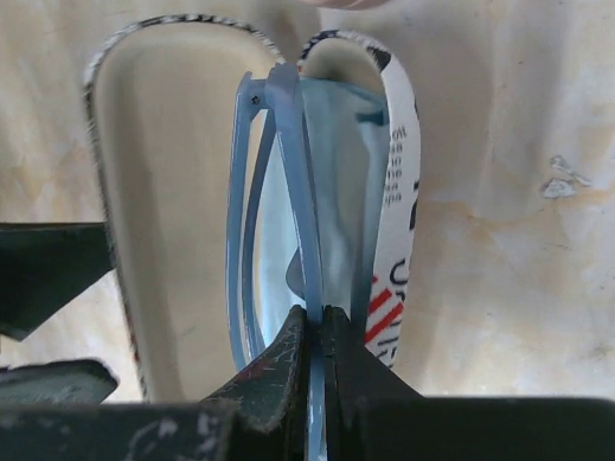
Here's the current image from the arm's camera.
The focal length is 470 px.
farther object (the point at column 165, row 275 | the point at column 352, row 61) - The point at column 165, row 275.
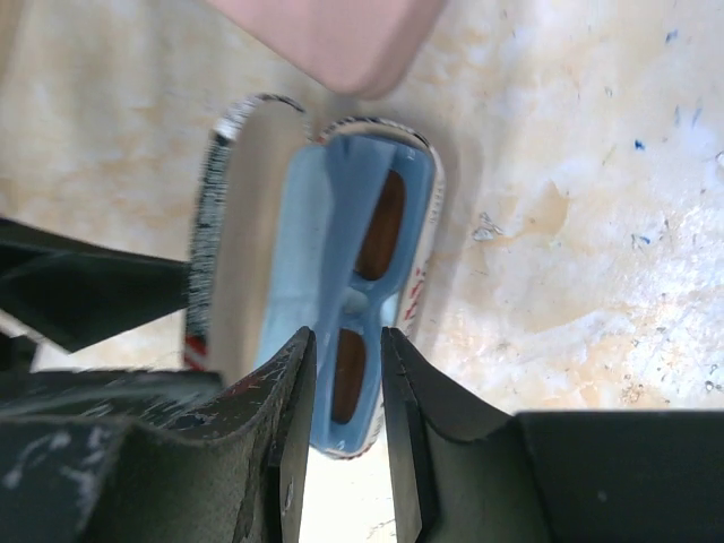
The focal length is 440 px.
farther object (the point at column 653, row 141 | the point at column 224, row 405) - The point at column 653, row 141.
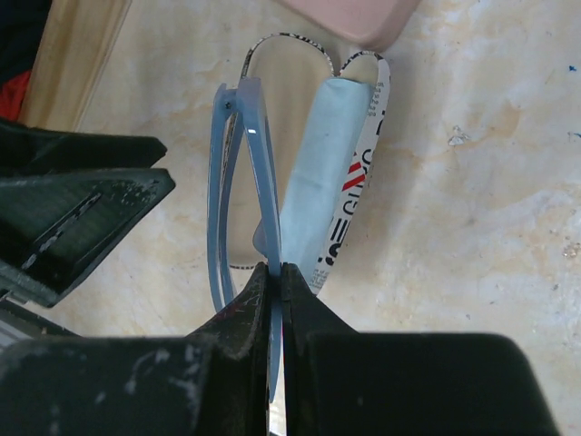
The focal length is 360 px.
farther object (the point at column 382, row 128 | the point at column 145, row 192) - The point at column 382, row 128.
